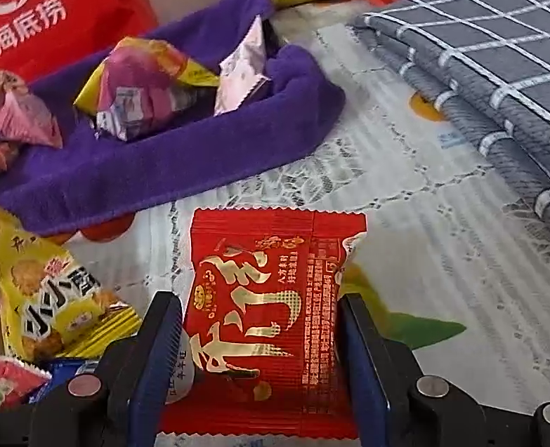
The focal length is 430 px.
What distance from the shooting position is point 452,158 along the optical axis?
0.631 ft

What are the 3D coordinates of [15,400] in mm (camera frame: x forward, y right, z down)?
(136, -99, 71)

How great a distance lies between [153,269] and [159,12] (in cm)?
41.6

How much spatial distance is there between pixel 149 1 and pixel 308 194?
0.41m

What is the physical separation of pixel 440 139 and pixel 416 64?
2.33 inches

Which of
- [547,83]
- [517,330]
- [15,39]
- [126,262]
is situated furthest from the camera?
[15,39]

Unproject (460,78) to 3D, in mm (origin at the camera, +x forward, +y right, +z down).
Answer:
(189, 91, -69)

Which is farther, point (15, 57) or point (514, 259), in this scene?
point (15, 57)

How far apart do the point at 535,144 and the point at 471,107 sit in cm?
4.8

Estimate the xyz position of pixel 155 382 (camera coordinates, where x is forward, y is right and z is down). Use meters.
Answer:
(0.087, -0.025, 0.035)

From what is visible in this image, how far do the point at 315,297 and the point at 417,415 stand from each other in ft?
0.15

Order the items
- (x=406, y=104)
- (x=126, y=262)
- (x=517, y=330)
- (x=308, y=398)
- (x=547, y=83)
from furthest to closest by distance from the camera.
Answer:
(x=406, y=104) → (x=126, y=262) → (x=547, y=83) → (x=517, y=330) → (x=308, y=398)

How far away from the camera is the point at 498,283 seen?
0.472ft

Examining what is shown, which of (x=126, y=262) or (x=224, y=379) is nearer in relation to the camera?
(x=224, y=379)

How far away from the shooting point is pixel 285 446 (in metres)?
0.12

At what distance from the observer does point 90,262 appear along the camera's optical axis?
21.2 cm

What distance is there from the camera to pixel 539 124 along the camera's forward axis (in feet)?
0.48

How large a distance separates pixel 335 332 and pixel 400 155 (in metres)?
0.12

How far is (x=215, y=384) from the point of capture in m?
0.10

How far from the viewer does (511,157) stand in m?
0.16

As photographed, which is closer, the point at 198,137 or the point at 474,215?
the point at 474,215

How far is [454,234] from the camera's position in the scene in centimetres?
16.6

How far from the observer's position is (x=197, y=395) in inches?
4.10
